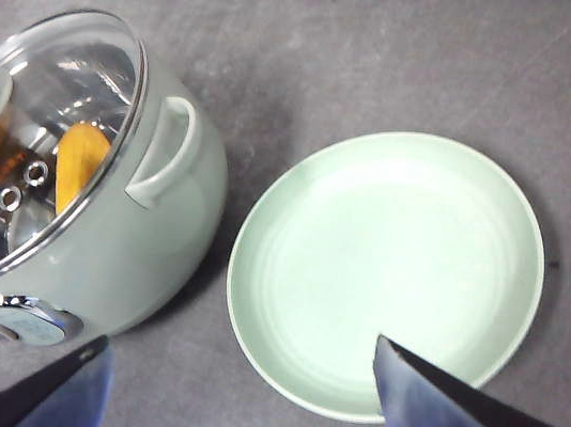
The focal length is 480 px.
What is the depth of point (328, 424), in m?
0.30
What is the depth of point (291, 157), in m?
0.41
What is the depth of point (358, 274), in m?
0.33
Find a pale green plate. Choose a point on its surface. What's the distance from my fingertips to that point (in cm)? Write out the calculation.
Where the fingertips would meet: at (243, 347), depth ≈ 13.4 cm
Pale green plate: at (398, 235), depth ≈ 33.2 cm
Ahead = object depth − fingertip depth = 33.2 − 13.4 = 19.8 cm
Right of the fingertips ≈ 10.6 cm
Down from the fingertips ≈ -3.9 cm
Straight-line distance = √(ahead² + right² + down²) = √(19.8² + 10.6² + (-3.9)²) = 22.8 cm
